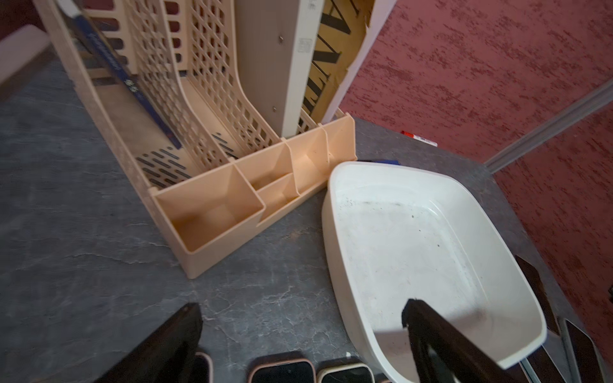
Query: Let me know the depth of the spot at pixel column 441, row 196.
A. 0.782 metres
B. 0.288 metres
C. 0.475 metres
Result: C.
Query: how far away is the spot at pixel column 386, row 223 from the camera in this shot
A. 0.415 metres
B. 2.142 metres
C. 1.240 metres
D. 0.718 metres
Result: A.
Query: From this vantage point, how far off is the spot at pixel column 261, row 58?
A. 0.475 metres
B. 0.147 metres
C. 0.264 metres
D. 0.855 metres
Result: C.
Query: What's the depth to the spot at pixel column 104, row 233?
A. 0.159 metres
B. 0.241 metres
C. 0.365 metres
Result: B.
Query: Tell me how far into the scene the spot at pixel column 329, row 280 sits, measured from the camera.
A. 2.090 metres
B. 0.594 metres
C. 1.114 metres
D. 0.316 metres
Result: D.
